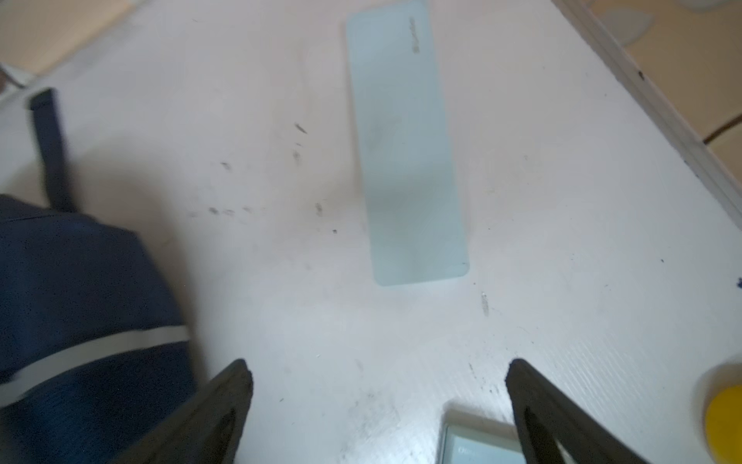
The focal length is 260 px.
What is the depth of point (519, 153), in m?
0.197
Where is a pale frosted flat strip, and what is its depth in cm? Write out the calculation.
Location: (405, 152)
Endpoints: (357, 148), (449, 136)
Size in the image = sqrt((449 - 357)^2 + (148 - 136)^2) = 93 px
Actual size ≈ 7.3 cm
Depth = focal length * actual size / size in the image = 260 * 7.3 / 93 = 20.4 cm
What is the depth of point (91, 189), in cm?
23.6
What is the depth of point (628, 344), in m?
0.173
